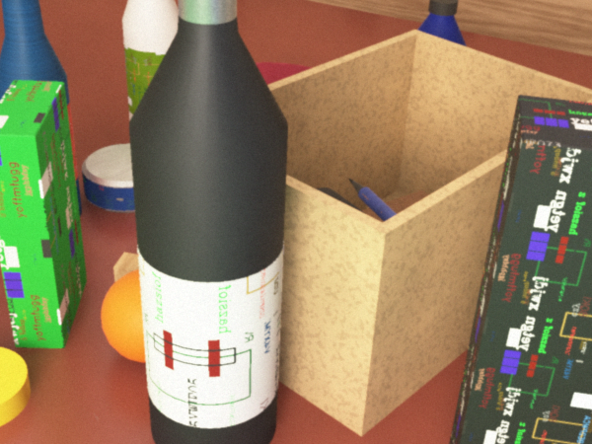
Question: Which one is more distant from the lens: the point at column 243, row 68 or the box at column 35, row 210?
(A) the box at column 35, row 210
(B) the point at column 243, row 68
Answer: (A) the box at column 35, row 210

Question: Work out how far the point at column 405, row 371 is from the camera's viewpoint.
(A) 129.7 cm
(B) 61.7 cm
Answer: (B) 61.7 cm

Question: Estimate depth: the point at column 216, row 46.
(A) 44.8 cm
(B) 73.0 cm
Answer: (A) 44.8 cm

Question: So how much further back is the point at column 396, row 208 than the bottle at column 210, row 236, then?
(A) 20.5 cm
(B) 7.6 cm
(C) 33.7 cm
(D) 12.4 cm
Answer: (C) 33.7 cm

